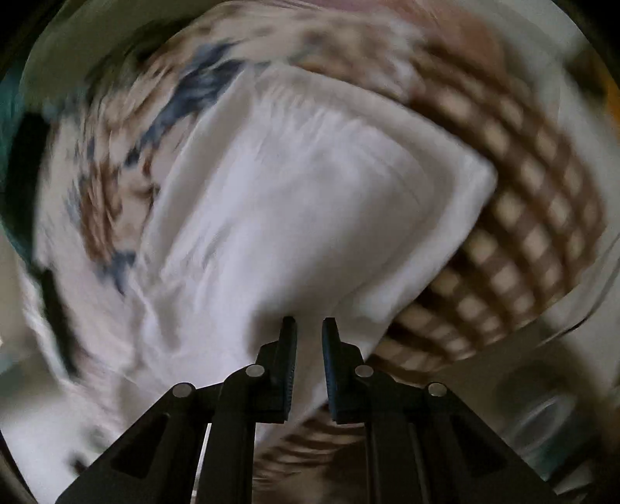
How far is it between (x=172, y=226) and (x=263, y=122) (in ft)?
0.355

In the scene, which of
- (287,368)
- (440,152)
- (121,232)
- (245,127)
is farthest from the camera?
(121,232)

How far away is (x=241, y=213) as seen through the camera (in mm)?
140

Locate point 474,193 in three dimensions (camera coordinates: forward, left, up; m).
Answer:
(0.103, -0.090, 0.037)

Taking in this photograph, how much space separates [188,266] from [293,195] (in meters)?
0.108

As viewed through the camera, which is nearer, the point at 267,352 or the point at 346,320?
the point at 267,352

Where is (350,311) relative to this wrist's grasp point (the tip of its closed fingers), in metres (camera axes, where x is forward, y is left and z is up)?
(0.003, -0.023, 0.008)

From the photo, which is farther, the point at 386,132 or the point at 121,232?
the point at 121,232

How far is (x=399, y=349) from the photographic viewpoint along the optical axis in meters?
0.156

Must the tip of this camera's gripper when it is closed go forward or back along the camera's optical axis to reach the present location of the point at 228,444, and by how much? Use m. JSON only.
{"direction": "back", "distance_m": 0.088}

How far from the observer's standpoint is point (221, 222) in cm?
14.9

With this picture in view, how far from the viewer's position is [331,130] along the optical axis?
11.5cm

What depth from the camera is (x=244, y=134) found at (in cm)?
14.0

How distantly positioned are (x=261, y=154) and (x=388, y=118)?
7.8 cm

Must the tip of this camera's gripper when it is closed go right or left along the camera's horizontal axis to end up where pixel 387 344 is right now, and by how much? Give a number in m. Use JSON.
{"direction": "right", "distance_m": 0.055}

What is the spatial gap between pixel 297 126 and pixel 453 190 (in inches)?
3.74

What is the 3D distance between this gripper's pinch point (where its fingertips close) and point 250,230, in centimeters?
6.5

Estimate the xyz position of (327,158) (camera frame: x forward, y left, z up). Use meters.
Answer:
(0.117, -0.010, 0.054)

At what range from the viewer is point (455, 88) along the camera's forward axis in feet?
0.352

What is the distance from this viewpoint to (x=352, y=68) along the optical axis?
0.130 meters

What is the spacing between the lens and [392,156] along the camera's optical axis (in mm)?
107

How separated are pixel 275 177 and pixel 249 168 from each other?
0.072 ft

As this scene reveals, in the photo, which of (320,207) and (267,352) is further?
(320,207)

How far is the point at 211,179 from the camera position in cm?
15.4

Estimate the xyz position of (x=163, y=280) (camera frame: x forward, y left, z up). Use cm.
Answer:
(18.4, 12.9, -1.8)

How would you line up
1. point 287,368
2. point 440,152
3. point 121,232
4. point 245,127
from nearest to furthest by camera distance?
point 287,368, point 440,152, point 245,127, point 121,232

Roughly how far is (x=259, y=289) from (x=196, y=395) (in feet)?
0.243
